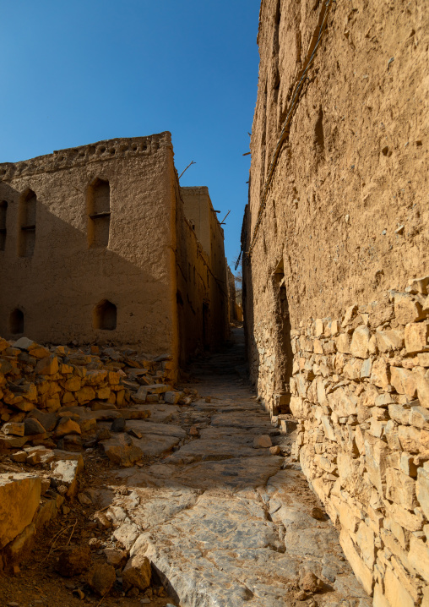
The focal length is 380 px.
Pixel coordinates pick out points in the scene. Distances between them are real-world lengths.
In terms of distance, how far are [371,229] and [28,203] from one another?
9737 millimetres

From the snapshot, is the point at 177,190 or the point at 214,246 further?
the point at 214,246

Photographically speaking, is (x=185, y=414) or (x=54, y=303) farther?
(x=54, y=303)

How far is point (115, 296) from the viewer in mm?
8078

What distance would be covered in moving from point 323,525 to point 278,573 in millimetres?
616

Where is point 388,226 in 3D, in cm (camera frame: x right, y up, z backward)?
(81, 36, -176)

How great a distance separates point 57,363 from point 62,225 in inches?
201

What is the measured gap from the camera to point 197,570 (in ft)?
7.04

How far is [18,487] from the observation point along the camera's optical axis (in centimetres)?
218

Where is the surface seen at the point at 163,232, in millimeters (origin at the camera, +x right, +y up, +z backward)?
(-1088, 1520, -7996)

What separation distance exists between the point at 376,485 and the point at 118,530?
177 centimetres

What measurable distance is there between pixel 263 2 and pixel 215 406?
6532 millimetres

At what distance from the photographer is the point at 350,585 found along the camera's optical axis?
2029 millimetres

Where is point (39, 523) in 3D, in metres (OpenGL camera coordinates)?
(-1.15, -1.45, -2.47)

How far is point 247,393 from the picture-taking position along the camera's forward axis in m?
7.65

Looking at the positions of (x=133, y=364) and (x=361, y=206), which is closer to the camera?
(x=361, y=206)

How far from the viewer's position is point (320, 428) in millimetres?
2885

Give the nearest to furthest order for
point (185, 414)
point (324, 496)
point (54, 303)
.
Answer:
point (324, 496) < point (185, 414) < point (54, 303)

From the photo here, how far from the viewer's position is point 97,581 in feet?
6.73

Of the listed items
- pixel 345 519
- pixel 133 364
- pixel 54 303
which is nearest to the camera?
pixel 345 519

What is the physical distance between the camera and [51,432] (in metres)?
4.04

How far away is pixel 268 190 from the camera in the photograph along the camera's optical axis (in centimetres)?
562

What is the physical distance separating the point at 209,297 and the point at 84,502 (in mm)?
12854
